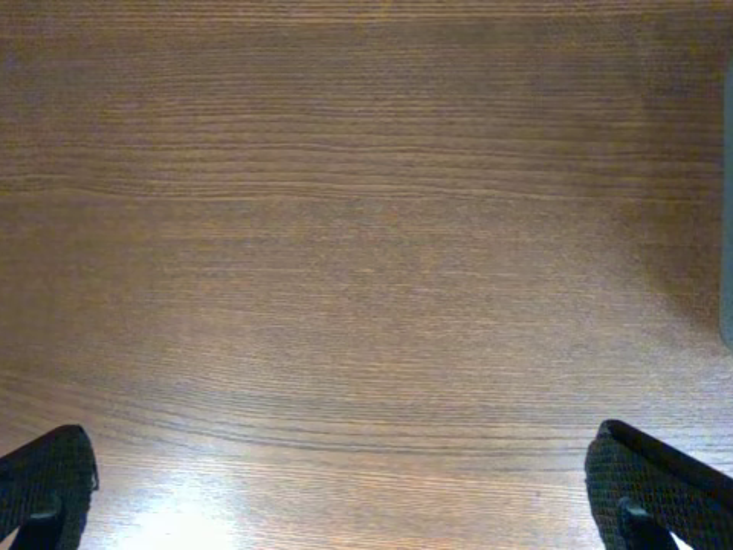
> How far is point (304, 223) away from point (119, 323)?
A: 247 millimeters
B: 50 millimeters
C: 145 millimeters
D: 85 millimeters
C: 145 millimeters
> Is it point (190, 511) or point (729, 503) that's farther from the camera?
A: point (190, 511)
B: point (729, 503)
A: point (190, 511)
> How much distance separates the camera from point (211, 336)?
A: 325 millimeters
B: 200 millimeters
A: 325 millimeters
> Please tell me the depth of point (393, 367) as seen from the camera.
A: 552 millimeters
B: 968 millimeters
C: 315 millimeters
C: 315 millimeters
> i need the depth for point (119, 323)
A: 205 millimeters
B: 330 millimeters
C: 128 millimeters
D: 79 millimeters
B: 330 millimeters
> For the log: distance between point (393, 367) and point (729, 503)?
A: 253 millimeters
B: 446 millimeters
A: 253 millimeters
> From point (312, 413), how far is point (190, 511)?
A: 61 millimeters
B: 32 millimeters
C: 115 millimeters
C: 115 millimeters
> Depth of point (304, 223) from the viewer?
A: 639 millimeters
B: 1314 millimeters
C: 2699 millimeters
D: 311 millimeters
D: 311 millimeters
